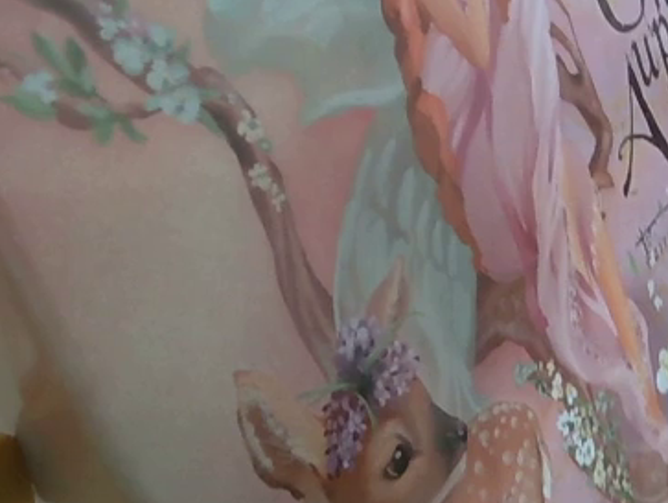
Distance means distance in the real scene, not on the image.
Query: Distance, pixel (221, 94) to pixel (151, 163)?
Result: ~1.1 cm
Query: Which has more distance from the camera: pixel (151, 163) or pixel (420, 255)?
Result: Pixel (420, 255), it's more distant.
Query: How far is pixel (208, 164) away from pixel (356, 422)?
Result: Close to 3.4 cm.
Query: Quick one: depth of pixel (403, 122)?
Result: 9.3 cm from the camera.
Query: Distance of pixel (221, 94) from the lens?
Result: Its depth is about 7.4 cm.
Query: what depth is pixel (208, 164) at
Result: Around 7.3 cm.
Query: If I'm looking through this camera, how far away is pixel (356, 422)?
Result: 8.5 cm, roughly.
